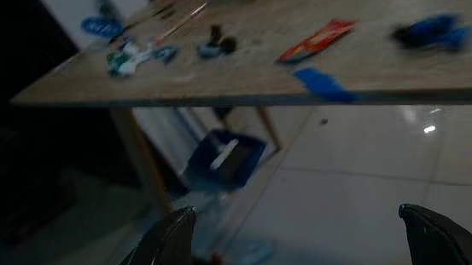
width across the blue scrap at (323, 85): 2.0 cm
